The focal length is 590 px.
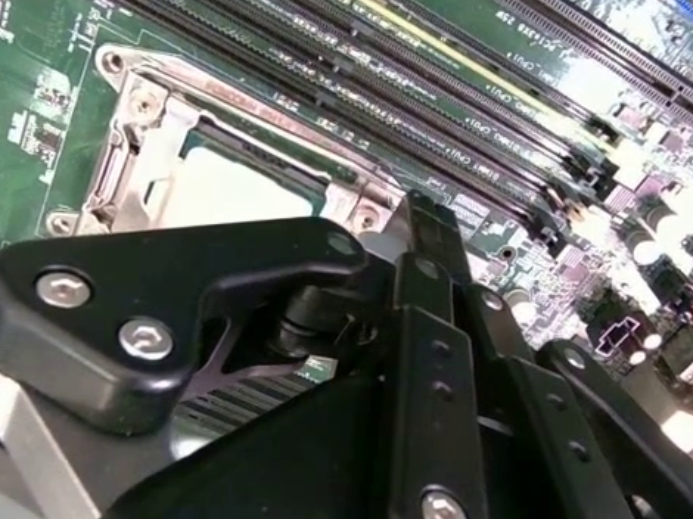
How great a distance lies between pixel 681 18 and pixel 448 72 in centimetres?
6.1

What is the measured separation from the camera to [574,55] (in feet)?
0.492

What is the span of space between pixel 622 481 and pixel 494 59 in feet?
0.349

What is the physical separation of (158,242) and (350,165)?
8.7 centimetres

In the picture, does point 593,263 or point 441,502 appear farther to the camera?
point 593,263

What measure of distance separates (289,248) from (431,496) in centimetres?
5.4

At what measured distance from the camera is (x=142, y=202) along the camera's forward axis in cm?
17.3

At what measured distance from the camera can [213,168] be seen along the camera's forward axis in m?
0.165

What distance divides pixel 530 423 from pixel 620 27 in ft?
0.370

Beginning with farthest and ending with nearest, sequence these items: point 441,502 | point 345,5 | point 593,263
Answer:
point 593,263
point 345,5
point 441,502

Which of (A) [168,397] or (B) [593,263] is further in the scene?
(B) [593,263]

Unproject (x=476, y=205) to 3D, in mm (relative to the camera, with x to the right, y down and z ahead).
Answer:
(39, -16, 173)

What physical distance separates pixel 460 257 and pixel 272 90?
0.227 feet

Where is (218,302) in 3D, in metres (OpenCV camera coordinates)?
(-0.020, 0.007, 0.092)

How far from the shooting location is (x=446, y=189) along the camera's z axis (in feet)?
0.563

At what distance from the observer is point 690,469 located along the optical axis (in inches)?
3.79

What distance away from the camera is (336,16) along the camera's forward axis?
14.9 cm

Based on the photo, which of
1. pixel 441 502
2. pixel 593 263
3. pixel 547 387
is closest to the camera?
pixel 441 502

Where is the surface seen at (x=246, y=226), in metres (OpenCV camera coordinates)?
(-0.018, -0.006, 0.106)

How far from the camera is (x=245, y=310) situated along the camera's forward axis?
100mm

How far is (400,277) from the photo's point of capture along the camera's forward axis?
0.373ft

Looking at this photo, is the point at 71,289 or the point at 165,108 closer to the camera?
the point at 71,289

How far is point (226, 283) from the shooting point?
3.59 inches
